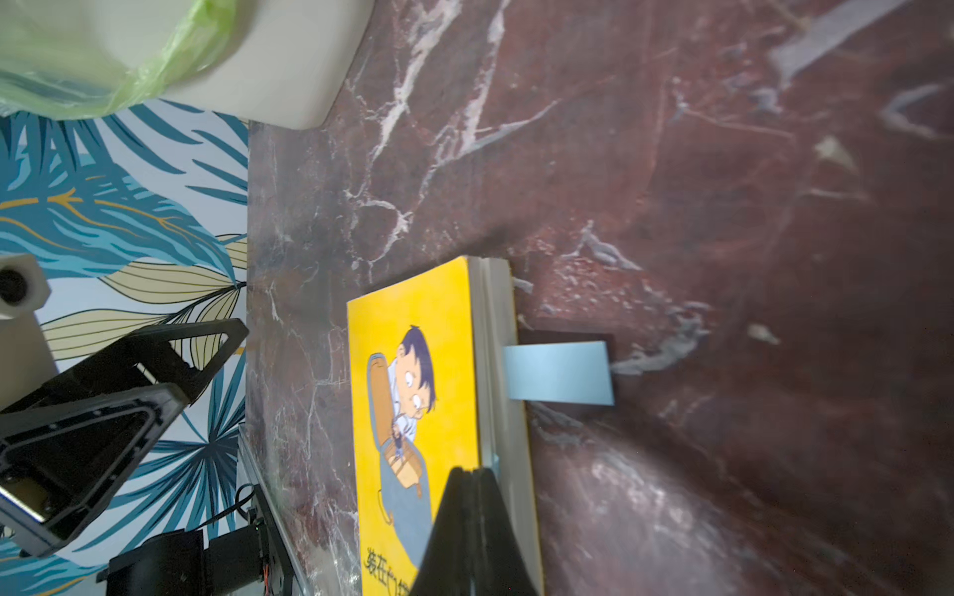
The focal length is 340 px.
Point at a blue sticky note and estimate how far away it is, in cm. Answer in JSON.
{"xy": [559, 372], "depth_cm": 11.9}
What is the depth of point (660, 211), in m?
0.099
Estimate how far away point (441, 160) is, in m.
0.178
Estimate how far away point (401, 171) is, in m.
0.210
